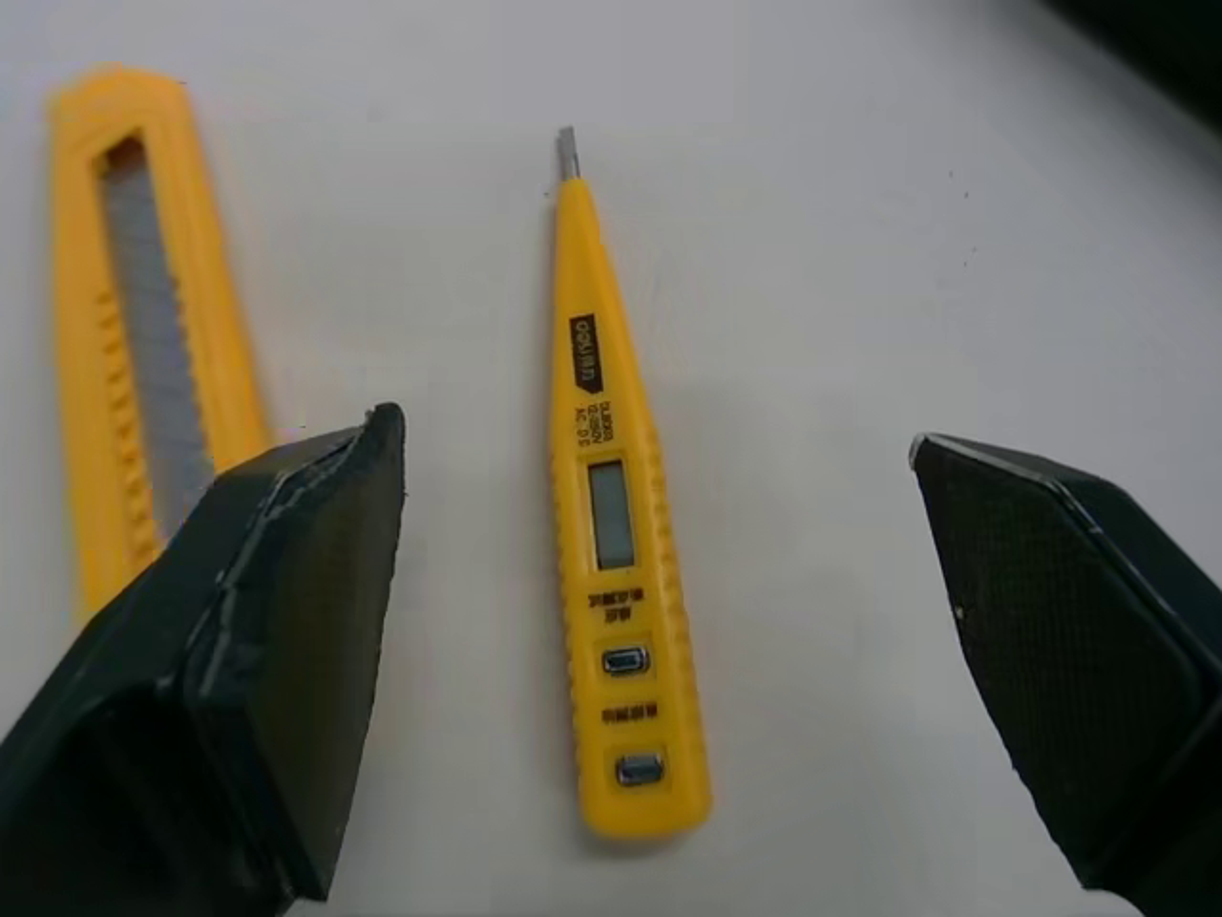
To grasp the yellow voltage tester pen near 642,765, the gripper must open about 1.8 cm.
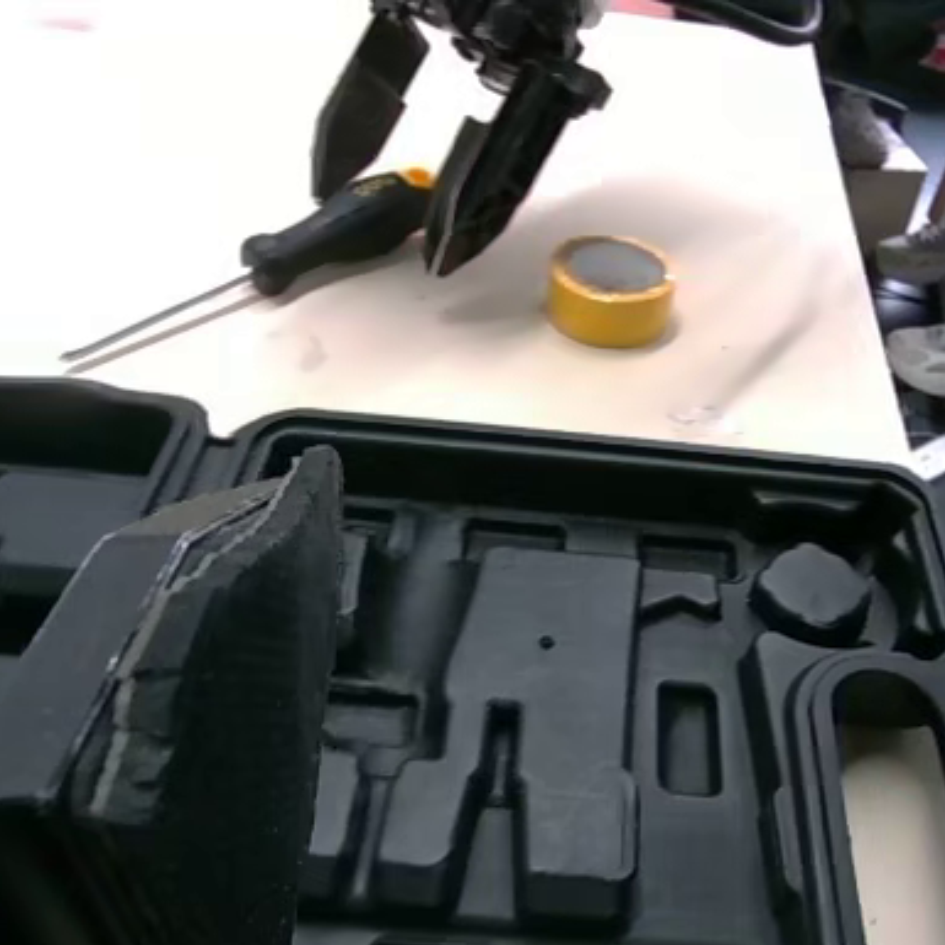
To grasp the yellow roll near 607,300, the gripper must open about 4.8 cm.
